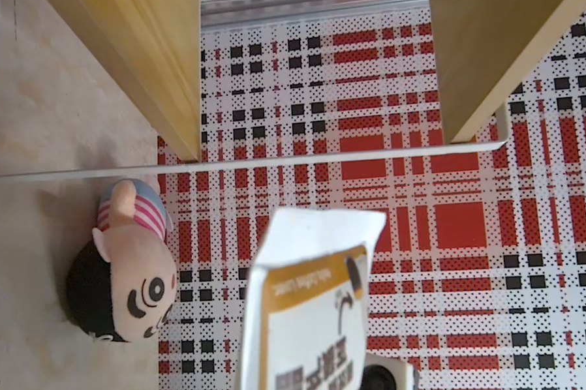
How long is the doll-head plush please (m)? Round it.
0.16 meters
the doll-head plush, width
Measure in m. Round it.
0.09 meters
